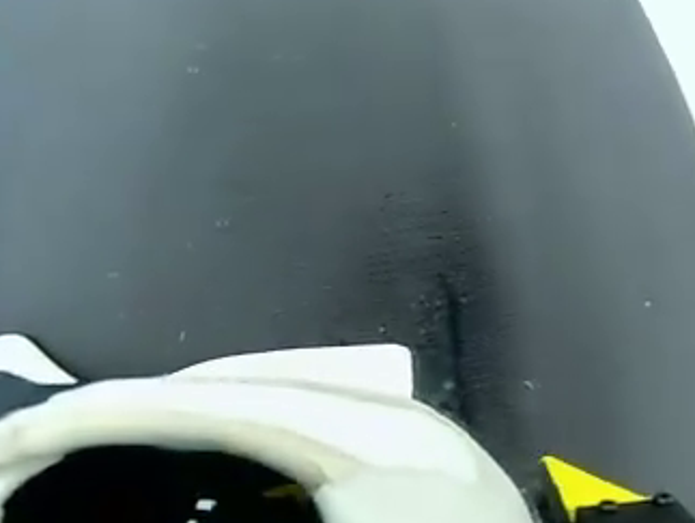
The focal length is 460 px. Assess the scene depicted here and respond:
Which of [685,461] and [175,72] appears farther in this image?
[175,72]

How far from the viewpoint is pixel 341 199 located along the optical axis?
156mm

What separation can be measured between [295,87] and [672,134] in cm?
16.3

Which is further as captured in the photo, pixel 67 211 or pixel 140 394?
pixel 67 211

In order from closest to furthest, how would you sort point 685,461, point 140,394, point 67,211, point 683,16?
1. point 140,394
2. point 685,461
3. point 67,211
4. point 683,16

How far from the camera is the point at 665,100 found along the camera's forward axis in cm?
16.3

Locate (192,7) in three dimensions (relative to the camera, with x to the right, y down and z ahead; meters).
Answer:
(-0.078, -0.117, 0.180)

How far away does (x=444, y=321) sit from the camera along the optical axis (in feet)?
0.48

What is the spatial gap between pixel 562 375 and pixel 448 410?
42 millimetres

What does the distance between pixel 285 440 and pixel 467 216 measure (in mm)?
107

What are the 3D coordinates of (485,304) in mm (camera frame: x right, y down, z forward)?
(46, 14, 146)

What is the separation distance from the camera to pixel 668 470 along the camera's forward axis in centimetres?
12.9

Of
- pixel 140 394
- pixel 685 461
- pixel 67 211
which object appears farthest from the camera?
pixel 67 211

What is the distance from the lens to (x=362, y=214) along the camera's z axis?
0.15 m

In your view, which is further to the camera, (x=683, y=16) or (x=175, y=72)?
(x=683, y=16)

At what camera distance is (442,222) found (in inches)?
6.02

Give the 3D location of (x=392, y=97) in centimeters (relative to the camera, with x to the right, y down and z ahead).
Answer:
(1.5, -6.2, 16.4)

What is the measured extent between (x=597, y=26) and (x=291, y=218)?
0.17 m

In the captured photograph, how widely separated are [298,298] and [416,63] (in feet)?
0.33

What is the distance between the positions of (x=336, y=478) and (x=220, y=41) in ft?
0.57

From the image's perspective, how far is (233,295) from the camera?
0.494 ft

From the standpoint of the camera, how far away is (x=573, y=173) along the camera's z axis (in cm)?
15.6

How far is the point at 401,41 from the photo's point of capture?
6.69 inches
